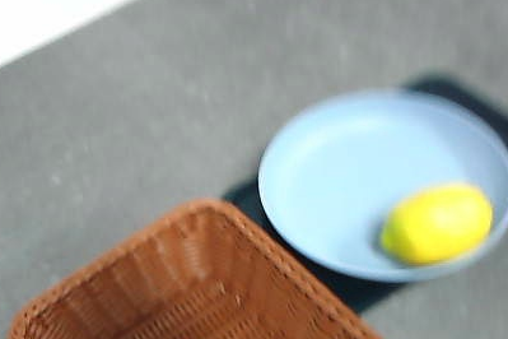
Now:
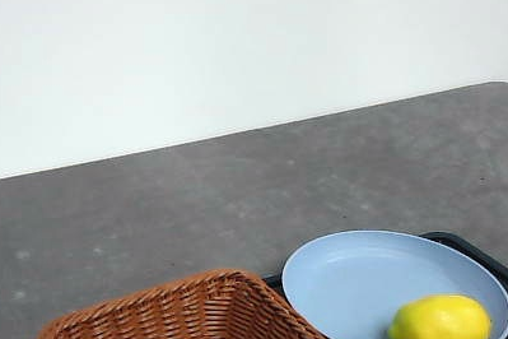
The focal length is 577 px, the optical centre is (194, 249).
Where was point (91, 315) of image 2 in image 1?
[60, 293]
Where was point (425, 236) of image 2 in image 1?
[416, 85]
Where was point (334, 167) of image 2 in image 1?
[303, 2]
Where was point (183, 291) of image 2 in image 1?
[154, 238]
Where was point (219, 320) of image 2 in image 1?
[198, 256]
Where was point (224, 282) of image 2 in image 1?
[196, 218]
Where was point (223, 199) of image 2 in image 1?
[181, 78]
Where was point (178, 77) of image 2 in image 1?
out of view
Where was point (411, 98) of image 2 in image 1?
out of view
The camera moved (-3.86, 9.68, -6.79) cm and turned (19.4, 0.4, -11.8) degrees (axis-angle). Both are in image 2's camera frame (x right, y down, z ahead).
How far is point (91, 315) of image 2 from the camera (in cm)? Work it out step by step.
Match in image 1: (60, 293)
Lens distortion: small
Without the rotation = (60, 293) rotated by (-19.4, -0.4, 11.8) degrees = (17, 469)
Disparity in y = 469 - 315 = 154 px
Pixels from centre = 469 - 249 = 220 px
Depth = (focal length * move down - pixels from centre * move ahead) / disparity = (577 * 9.68 - 220 * (-6.79)) / 154 = (5585.36 - (-1493.8)) / 154 = 7079.16 / 154 = 46.0 cm
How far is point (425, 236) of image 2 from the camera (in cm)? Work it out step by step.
Match in image 1: (416, 85)
Lens distortion: small
Without the rotation = (416, 85) rotated by (-19.4, -0.4, 11.8) degrees = (414, 330)
Disparity in y = 330 - 236 = 94 px
Pixels from centre = 330 - 249 = 81 px
Depth = (focal length * move down - pixels from centre * move ahead) / disparity = (577 * 9.68 - 81 * (-6.79)) / 94 = (5585.36 - (-549.99)) / 94 = 6135.35 / 94 = 65.3 cm
